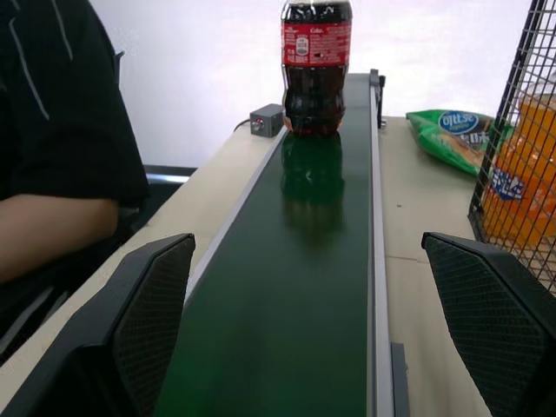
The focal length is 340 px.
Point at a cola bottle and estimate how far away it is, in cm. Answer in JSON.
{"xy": [315, 25], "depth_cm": 26.6}
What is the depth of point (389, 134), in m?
0.515
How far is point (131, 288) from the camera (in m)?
0.066
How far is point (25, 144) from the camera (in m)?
0.390
